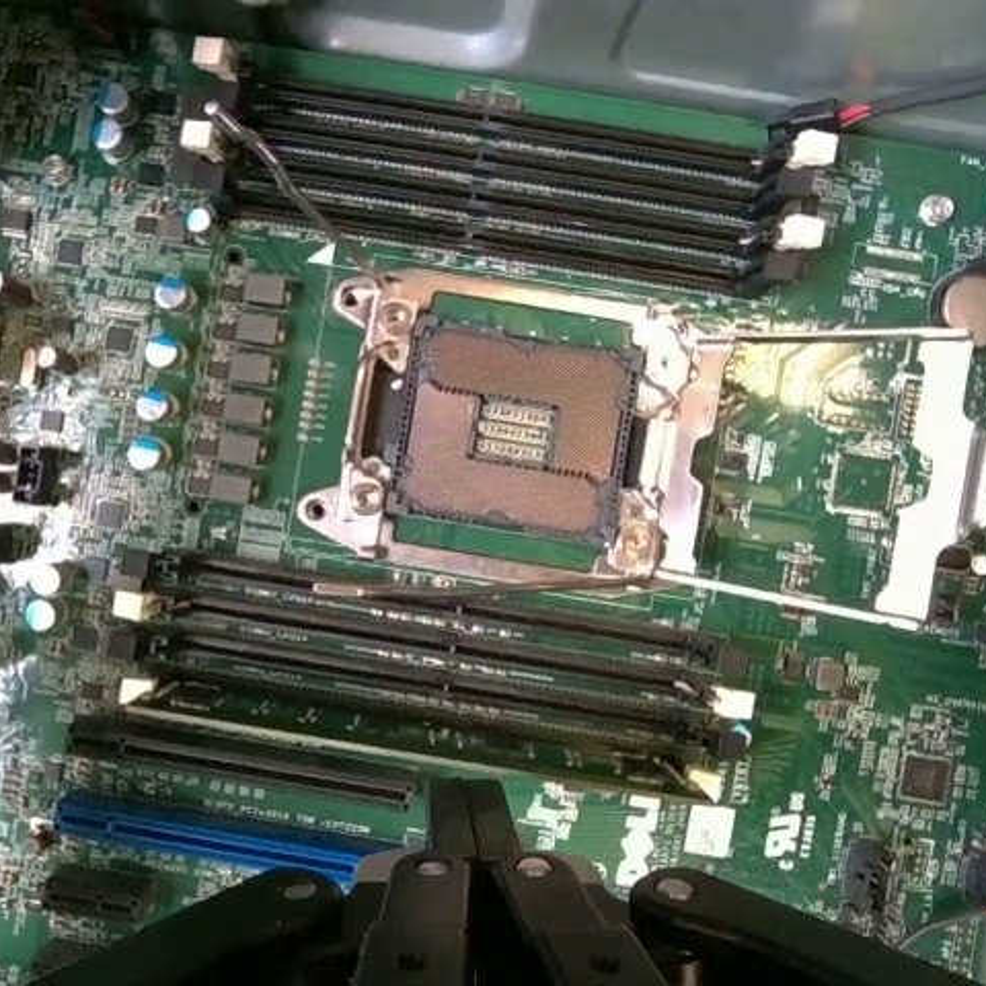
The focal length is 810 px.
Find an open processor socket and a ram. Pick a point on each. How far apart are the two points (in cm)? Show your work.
Open processor socket: at (508, 428), depth: about 20.9 cm
Ram: at (428, 732), depth: about 19.5 cm
Difference in the image plane: about 7.8 cm
Depth difference = 20.9 - 19.5 = 1.4 cm
Total distance = sqrt(difference in the image plane^2 + depth difference^2) = sqrt(7.8^2 + 1.4^2) = 7.9 cm
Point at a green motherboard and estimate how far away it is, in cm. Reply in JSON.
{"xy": [777, 473], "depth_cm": 21.0}
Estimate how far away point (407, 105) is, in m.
0.207
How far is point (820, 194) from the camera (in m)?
0.208
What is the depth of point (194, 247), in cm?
21.2
